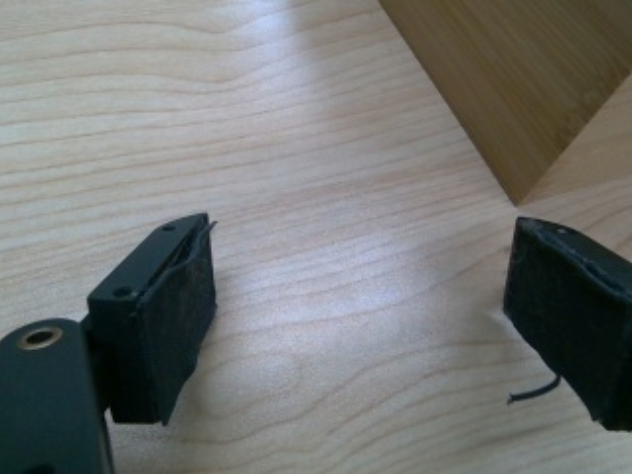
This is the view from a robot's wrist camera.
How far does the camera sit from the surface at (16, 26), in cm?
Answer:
Approximately 14.7 cm.
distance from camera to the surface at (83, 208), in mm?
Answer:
The camera is 116 mm from the surface at (83, 208).
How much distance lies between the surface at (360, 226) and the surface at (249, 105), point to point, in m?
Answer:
About 0.054 m apart.
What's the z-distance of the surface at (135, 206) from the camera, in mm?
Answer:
About 117 mm.
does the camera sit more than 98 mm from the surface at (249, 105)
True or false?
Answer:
true
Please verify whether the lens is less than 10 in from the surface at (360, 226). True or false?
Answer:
true
